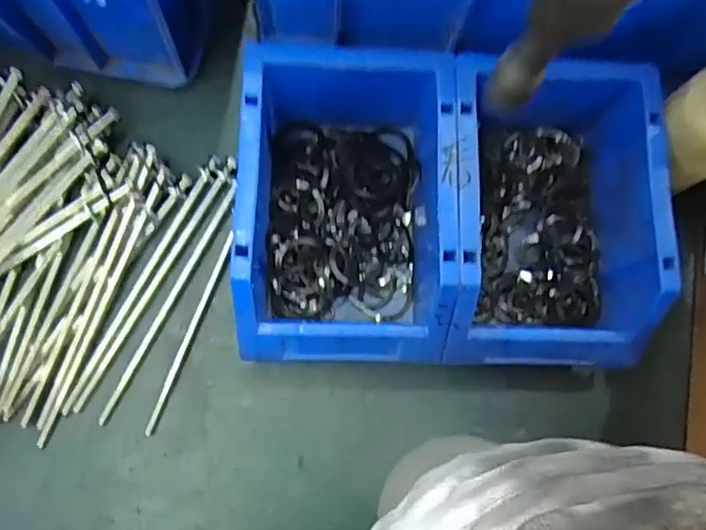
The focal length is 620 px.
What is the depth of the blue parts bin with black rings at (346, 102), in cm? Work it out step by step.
Edges: (344, 48), (344, 360)
Real span ≈ 16.8 cm
Span in the image = 360 - 48 = 312 px
Distance from the camera = focal length × real span / span in the image = 620 × 16.8 / 312 = 33.4 cm
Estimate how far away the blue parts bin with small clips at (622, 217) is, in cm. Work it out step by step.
Edges: (561, 61), (561, 364)
Real span ≈ 16.5 cm
Span in the image = 364 - 61 = 303 px
Distance from the camera = focal length × real span / span in the image = 620 × 16.5 / 303 = 33.8 cm
